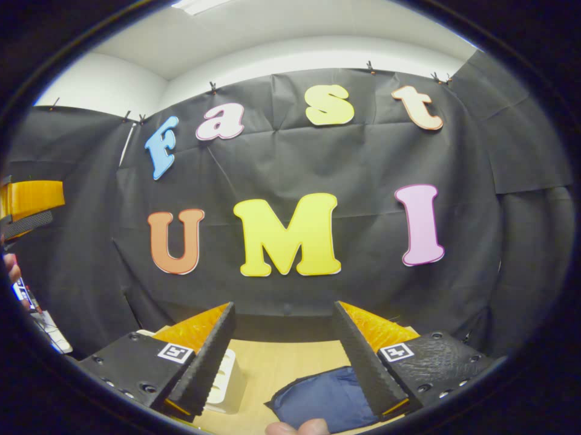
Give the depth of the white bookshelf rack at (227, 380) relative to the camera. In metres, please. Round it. 0.27
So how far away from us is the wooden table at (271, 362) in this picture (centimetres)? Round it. 54
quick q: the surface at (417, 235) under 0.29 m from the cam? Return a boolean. false
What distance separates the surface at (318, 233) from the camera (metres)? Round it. 0.69
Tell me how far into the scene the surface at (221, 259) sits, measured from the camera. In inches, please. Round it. 29
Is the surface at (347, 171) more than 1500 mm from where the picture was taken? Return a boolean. false
